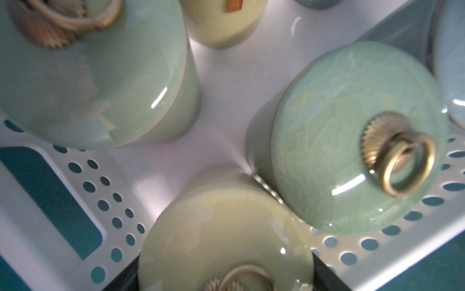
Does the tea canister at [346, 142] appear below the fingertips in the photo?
no
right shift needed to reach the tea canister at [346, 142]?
yes
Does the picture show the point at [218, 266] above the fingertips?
no
